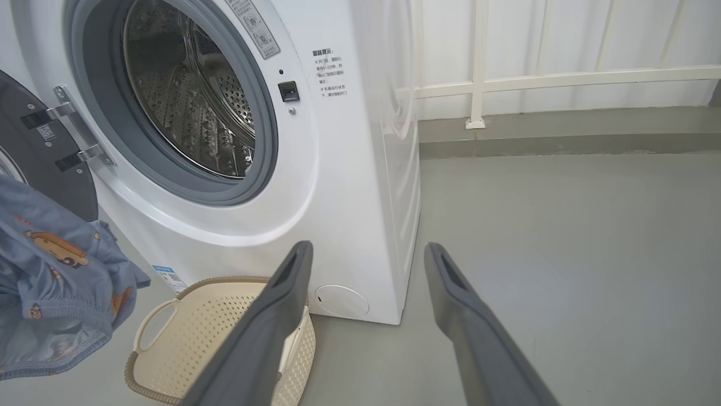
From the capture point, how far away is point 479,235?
2.323 ft

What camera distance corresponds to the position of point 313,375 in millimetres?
502

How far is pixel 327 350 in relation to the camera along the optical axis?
21.16 inches

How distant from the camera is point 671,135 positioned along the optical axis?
2.659 ft

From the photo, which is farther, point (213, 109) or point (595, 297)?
point (213, 109)

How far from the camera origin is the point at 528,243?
658 millimetres

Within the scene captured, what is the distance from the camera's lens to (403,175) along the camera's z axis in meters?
0.512

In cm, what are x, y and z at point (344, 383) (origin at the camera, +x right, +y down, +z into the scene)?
(-2.8, 31.4, 48.4)

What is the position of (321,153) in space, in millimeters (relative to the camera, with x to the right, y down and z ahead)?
(-49, -62, 349)

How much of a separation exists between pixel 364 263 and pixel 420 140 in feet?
2.327

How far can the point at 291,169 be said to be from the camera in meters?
0.399

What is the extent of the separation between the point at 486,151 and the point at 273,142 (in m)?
0.825

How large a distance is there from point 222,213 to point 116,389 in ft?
1.500

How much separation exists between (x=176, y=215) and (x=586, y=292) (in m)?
0.804

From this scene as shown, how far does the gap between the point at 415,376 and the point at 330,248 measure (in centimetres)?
26.4

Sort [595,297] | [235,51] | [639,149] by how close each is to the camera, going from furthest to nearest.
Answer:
[639,149], [595,297], [235,51]

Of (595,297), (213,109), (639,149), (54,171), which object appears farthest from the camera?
(639,149)

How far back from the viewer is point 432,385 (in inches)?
17.91

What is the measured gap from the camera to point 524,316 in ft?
1.705

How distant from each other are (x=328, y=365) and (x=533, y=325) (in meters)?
0.381

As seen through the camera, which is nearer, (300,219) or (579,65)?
(300,219)

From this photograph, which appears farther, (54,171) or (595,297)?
(595,297)

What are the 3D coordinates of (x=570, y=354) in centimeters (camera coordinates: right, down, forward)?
(34.8, 25.1, 45.3)
